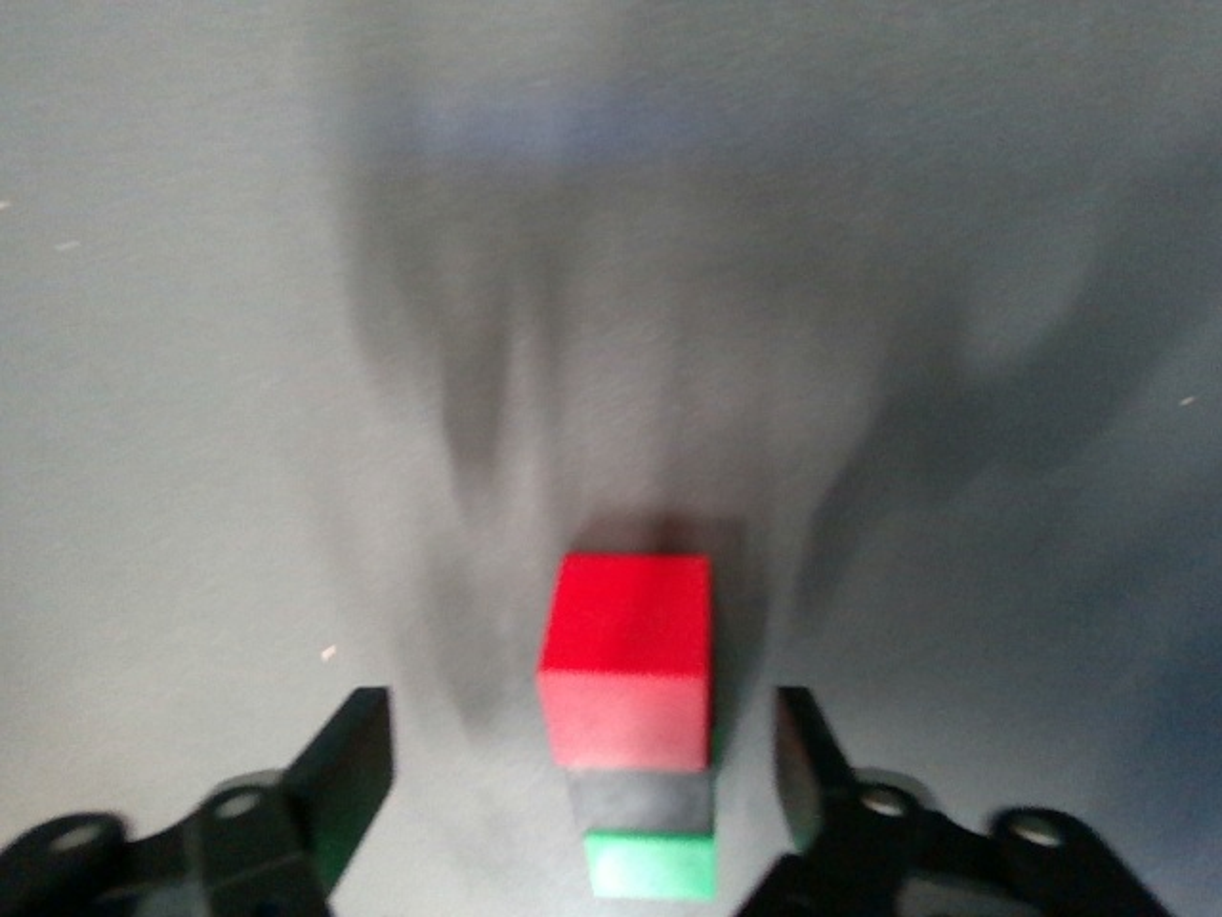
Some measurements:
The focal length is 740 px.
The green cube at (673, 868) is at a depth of 0.200 meters.
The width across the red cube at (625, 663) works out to 0.035 meters.
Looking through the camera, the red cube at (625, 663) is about 0.150 meters away.
